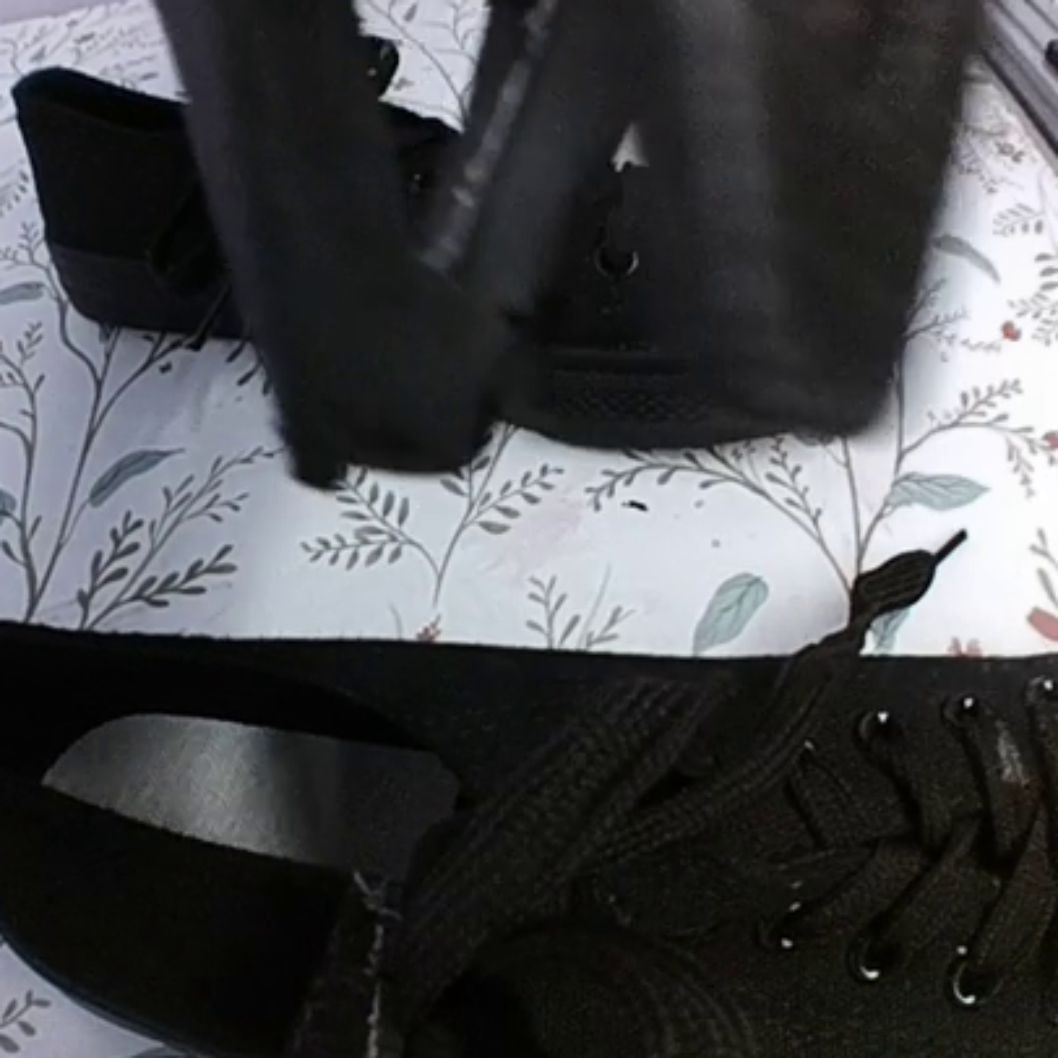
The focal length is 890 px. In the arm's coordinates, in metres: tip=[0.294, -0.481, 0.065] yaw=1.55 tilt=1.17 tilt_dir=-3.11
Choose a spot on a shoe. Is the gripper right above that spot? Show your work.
Shoe: pixel (816, 874)
Spot straight below the gripper: (451, 982)
Error right in the picture ≈ 0.052 m
Error up in the picture ≈ 0.003 m
Picture right, in the arm's axes = (cos(yaw), sin(yaw)) = (cos(1.55), sin(1.55)) = (0.021, 1.000)
Picture up, in the arm's axes = (-sin(yaw), cos(yaw)) = (-1.000, 0.021)
Move = error right · picture right + error up · picture up = 0.052 · (0.021, 1.000) + 0.003 · (-1.000, 0.021) = (-0.002, 0.052) m
Target = tip + move = (0.294, -0.481) + (-0.002, 0.052) = (0.292, -0.429) m
Length of the move = √((-0.002)² + 0.052²) = 0.052 m
Lined up (within 0.02 m)? 0.052 ≥ 0.02, so no
